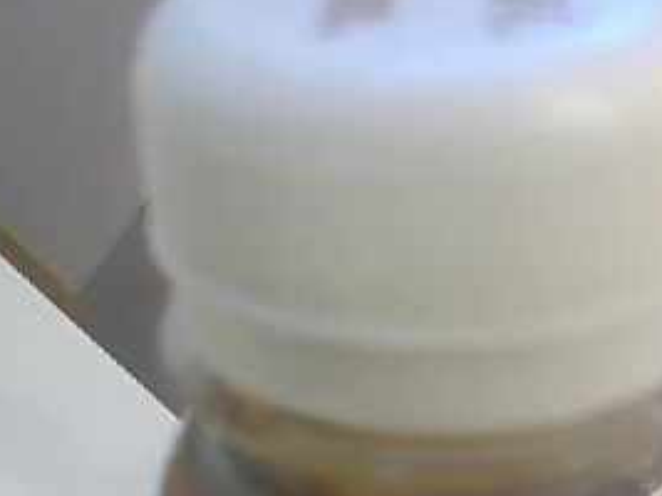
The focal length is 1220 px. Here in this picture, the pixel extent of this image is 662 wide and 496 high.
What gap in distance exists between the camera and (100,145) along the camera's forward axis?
1.811 meters

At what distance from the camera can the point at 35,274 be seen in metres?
1.920

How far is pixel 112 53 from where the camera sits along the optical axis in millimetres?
1756

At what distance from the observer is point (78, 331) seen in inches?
28.97

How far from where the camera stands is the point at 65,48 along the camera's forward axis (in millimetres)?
1771

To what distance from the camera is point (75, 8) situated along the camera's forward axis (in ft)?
5.728

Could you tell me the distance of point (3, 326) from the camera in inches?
27.59

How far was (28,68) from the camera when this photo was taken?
1797 millimetres
